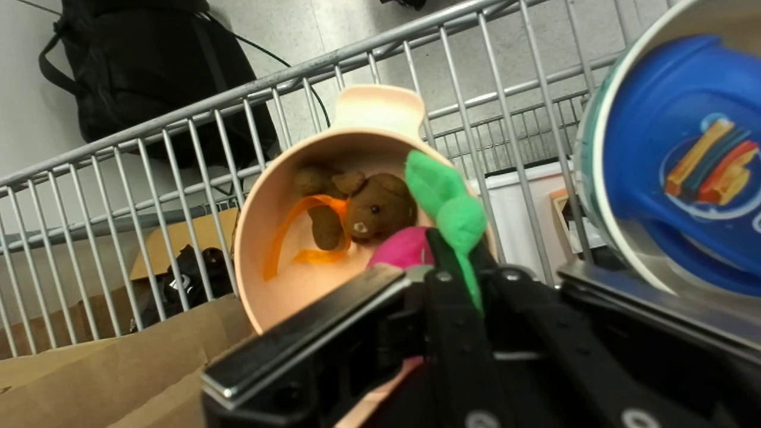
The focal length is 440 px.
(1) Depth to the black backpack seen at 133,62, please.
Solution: Roughly 0.680 meters.
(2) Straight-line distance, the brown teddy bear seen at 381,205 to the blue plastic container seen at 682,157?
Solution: The distance is about 0.116 meters.
